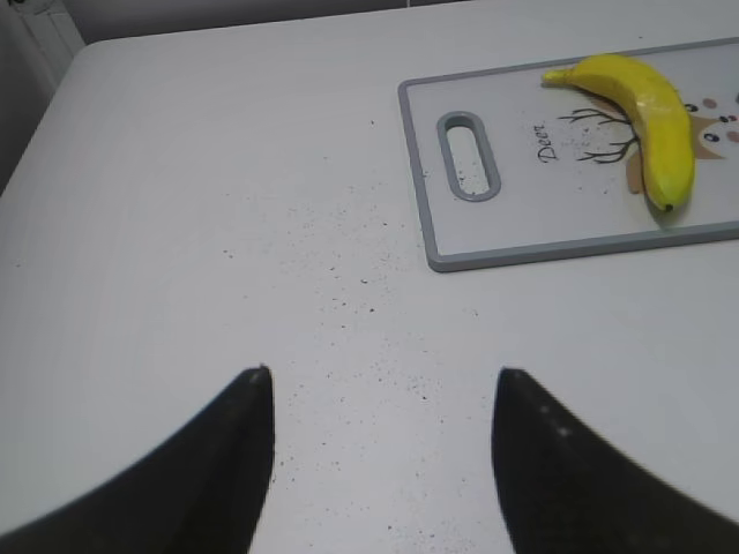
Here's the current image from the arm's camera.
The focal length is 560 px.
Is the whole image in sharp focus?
No, the dark gripper fingers in the foreground are blurry while the table is fairly sharp.
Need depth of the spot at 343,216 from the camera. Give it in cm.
45.3 centimeters.
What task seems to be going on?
Possibly picking or placing a banana
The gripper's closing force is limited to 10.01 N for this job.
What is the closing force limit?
The closing force limit is 10.01 N.
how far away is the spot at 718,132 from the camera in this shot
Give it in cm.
46.2 centimeters.
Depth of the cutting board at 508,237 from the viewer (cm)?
41.5 centimeters.
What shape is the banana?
Long and curved
